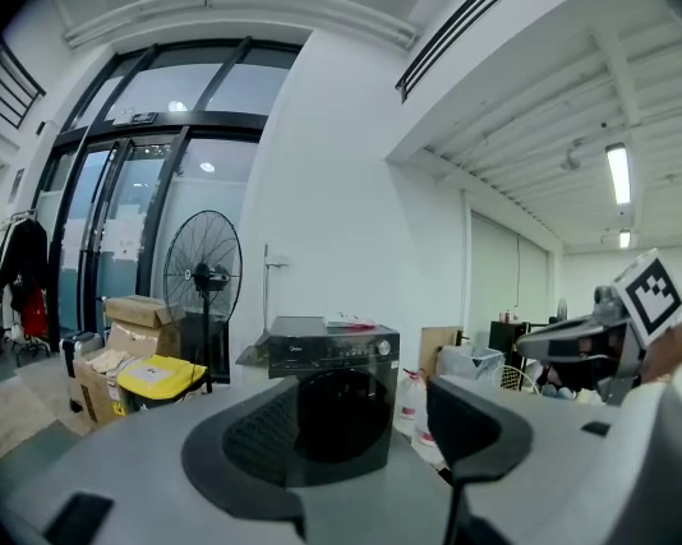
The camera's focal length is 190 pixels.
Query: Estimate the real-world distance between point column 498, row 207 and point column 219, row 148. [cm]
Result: 371 cm or so.
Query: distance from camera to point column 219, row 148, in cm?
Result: Maybe 170 cm.
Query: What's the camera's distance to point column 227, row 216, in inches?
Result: 66 in, roughly.
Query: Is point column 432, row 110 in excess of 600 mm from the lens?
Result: Yep
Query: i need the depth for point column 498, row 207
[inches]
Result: The camera is 90 in from point column 498, row 207.
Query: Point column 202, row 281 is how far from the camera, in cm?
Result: The depth is 106 cm.
